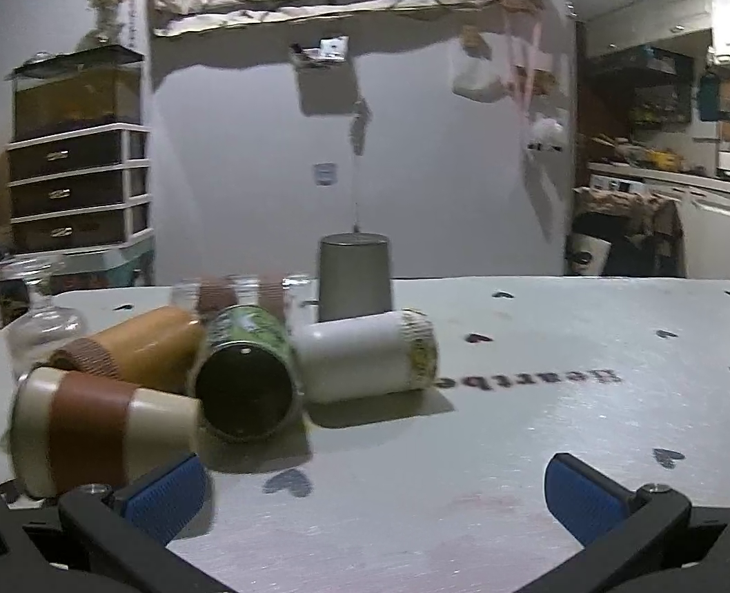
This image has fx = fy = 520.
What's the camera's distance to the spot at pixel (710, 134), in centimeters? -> Close to 250.6 cm.
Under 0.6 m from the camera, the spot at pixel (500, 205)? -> No.
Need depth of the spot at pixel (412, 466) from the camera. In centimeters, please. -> I'd say 31.9 cm.
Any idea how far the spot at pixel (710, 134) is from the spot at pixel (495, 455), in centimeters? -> Straight line: 315.8 cm.
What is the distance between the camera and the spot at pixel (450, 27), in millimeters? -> Around 1235 mm.
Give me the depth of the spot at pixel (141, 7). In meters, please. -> Looks like 1.167 m.
